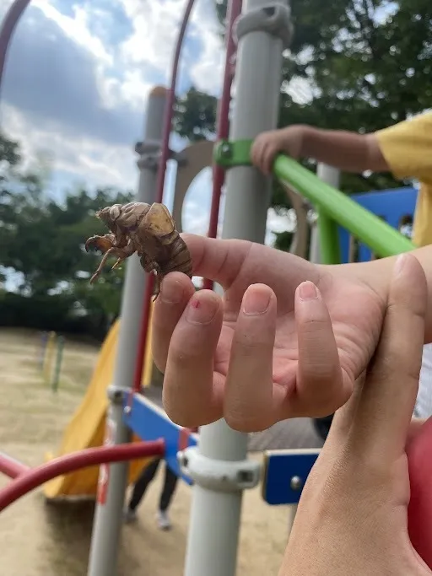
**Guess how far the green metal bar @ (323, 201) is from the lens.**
~4.6 feet

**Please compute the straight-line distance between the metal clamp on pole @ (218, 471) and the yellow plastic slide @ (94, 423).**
~6.1 feet

